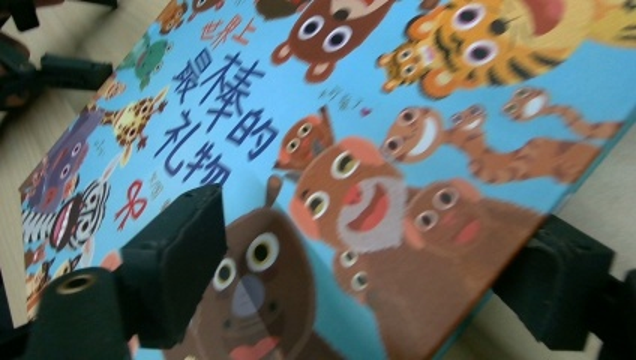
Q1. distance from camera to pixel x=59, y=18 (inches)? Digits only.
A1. 12.6

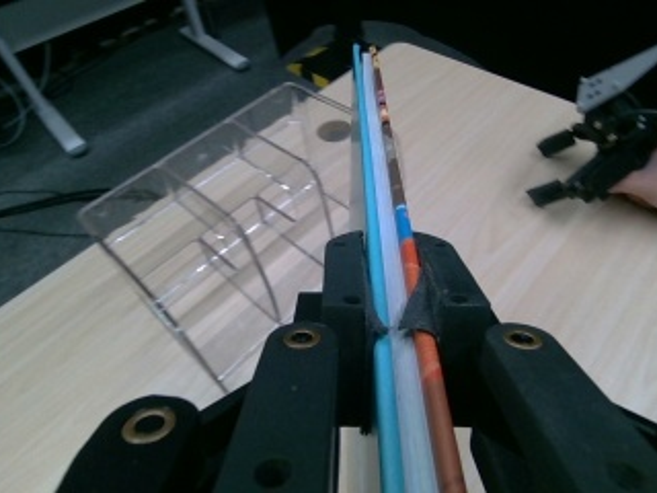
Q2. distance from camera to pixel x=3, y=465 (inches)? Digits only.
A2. 15.4

